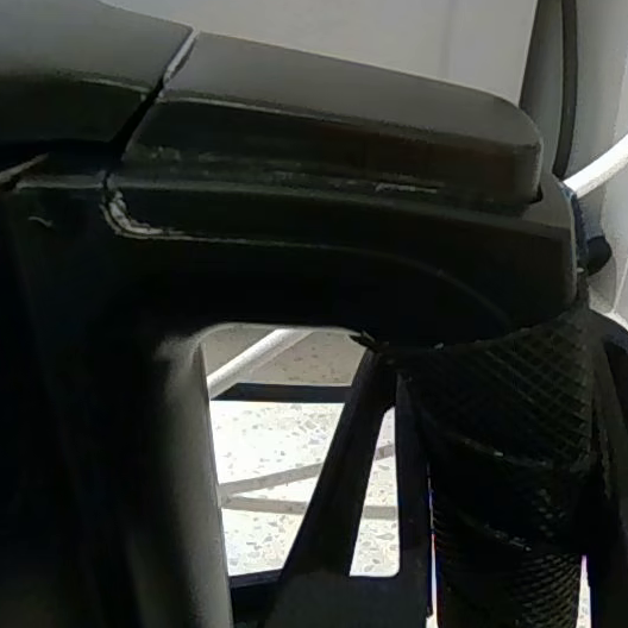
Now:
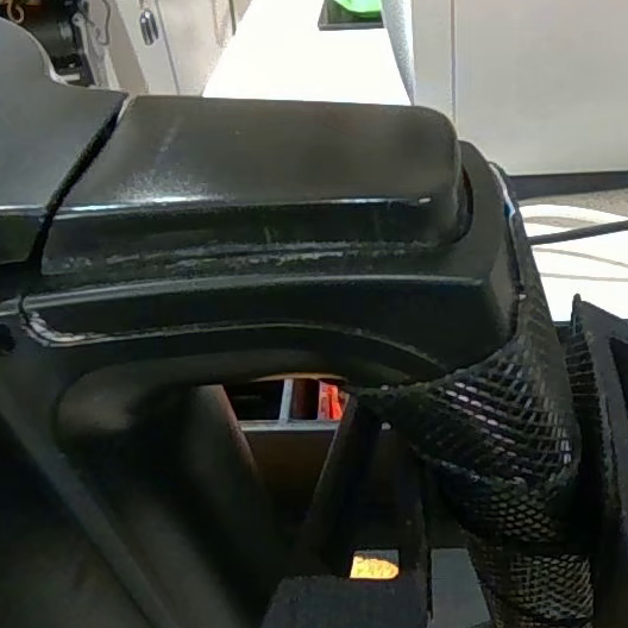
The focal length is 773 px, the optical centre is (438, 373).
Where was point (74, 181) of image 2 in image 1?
on the gripper
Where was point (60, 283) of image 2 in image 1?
moved
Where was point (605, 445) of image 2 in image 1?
on the gripper
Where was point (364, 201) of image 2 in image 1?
moved
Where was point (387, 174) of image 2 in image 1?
moved
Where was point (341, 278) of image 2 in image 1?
moved
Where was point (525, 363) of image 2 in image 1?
on the gripper
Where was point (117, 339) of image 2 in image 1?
on the gripper
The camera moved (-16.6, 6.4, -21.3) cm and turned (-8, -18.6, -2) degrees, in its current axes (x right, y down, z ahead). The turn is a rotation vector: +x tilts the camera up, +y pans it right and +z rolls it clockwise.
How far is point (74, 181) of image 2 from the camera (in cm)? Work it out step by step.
Same point in image 1: it moves with the camera, so can't triangulate
Depth by eye ≈ 8.7 cm
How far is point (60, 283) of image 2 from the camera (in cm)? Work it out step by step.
Same point in image 1: it moved, so can't triangulate
Depth by eye ≈ 8.2 cm
